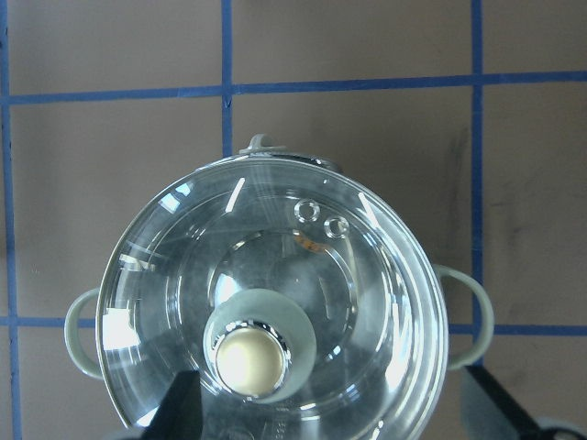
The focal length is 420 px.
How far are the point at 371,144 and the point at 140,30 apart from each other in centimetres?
26.2

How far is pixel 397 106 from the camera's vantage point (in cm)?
41.1

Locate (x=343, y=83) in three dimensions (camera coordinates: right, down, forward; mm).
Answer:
(43, -131, 415)

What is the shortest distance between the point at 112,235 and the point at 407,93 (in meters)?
0.333

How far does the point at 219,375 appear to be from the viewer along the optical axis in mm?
233

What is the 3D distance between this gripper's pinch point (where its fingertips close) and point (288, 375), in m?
0.083

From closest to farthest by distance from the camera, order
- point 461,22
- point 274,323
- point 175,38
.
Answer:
1. point 274,323
2. point 461,22
3. point 175,38

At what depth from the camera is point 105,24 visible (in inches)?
17.19

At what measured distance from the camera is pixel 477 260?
0.407 metres

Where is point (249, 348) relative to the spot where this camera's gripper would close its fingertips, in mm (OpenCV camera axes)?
(-37, 11, 69)

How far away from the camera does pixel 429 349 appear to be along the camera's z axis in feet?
0.948

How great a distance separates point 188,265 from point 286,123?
175mm

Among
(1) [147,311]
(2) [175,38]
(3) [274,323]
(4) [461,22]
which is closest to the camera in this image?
(3) [274,323]

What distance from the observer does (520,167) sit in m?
0.401

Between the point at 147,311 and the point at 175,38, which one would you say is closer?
the point at 147,311

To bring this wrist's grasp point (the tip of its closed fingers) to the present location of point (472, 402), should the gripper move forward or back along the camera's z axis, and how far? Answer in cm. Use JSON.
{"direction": "back", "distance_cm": 3.9}

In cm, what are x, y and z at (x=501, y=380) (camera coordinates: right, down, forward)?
(19.5, 15.8, 40.8)

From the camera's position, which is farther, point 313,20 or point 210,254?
point 313,20

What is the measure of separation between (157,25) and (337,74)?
0.191 meters

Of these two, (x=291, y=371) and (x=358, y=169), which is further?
(x=358, y=169)

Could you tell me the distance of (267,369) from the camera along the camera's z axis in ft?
0.748

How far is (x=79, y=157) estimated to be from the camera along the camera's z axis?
1.457 feet

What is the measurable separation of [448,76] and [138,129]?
1.027 ft

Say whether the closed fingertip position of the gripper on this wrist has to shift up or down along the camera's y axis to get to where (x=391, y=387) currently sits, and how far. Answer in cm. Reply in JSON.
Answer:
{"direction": "down", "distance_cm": 6.4}

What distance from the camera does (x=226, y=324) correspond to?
0.243 m

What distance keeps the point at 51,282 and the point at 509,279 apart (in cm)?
46.8

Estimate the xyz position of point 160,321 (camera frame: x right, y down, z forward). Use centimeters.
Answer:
(-10.9, 8.2, 33.2)
